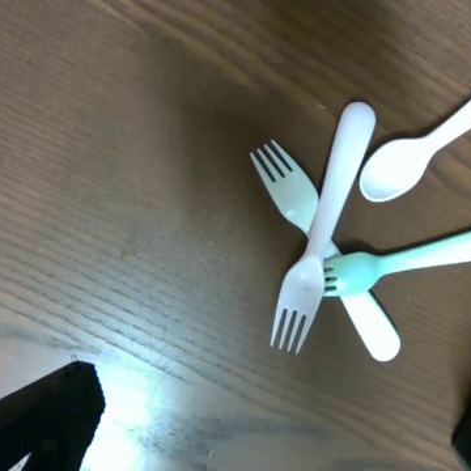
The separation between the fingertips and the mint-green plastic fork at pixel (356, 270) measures 0.175 m.
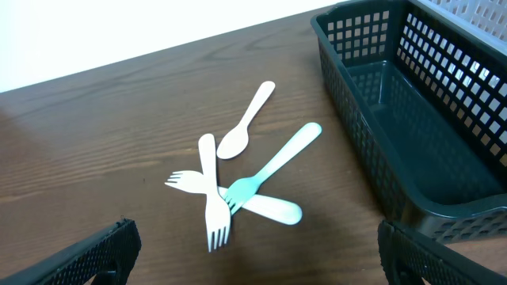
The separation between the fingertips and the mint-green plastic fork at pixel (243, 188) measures 0.164 m.
